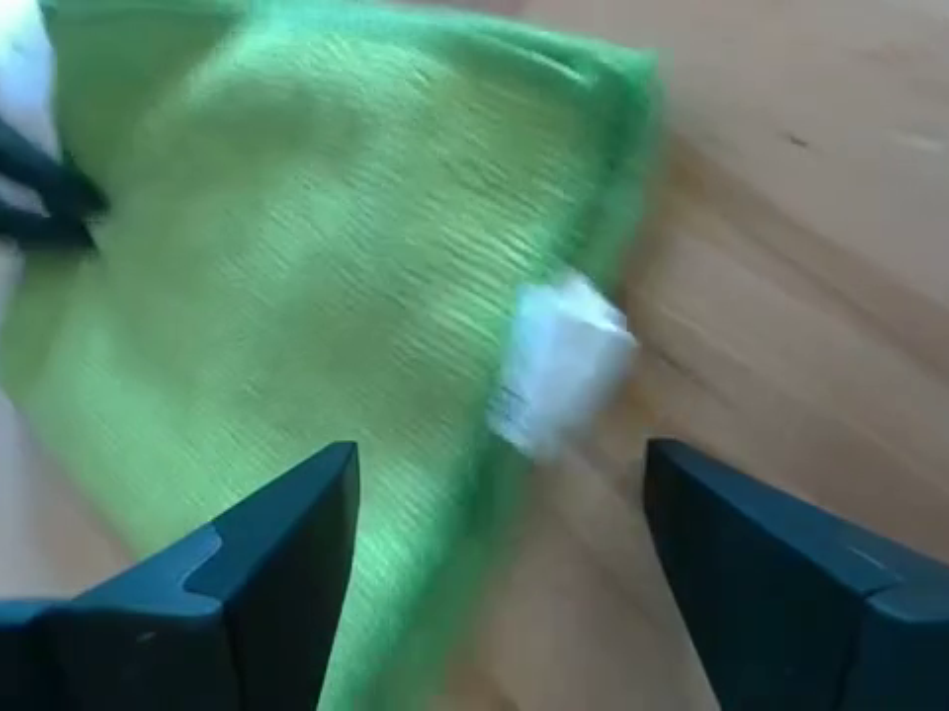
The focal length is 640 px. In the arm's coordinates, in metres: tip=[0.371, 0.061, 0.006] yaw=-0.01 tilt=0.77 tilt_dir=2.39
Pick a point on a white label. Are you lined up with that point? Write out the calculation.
White label: pixel (566, 370)
Where the gripper would land, going straight down: (545, 467)
Error right in the image ~ 0.006 m
Error up in the image ~ 0.017 m
Image right, in the arm's axes = (cos(yaw), sin(yaw)) = (cos(-0.01), sin(-0.01)) = (1.000, -0.010)
Image up, in the arm's axes = (-sin(yaw), cos(yaw)) = (0.010, 1.000)
Move = error right * image right + error up * image up = 0.006 * (1.000, -0.010) + 0.017 * (0.010, 1.000) = (0.006, 0.017) m
Goal = tip + move = (0.371, 0.061) + (0.006, 0.017) = (0.377, 0.078) m
Distance to move = sqrt(0.006**2 + 0.017**2) = 0.018 m
Lined up (within 0.02 m)? 0.018 < 0.02, so yes
